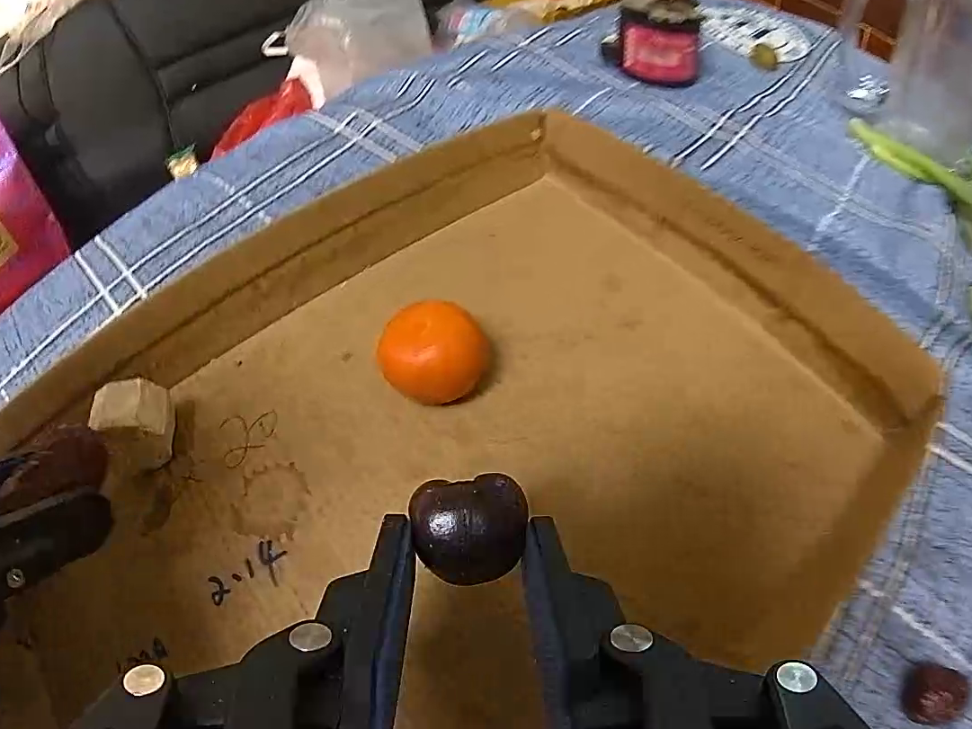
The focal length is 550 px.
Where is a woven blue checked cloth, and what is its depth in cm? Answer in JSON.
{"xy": [762, 138], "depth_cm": 27.2}
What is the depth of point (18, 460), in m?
0.124
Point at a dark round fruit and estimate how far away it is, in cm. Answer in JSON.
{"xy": [468, 528], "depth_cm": 10.8}
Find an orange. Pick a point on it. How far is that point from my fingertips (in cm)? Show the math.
Where the fingertips would meet: at (466, 539), depth ~ 12.9 cm
Orange: at (432, 353), depth ~ 16.2 cm
Forward = object depth - fingertip depth = 16.2 - 12.9 = 3.3 cm
Right of the fingertips ~ -1.0 cm
Down from the fingertips ~ -4.6 cm
Total distance = sqrt(forward**2 + right**2 + down**2) = sqrt(3.3**2 + (-1.0)**2 + (-4.6)**2) = 5.7 cm
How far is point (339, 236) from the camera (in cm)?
20.9
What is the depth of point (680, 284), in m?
0.205
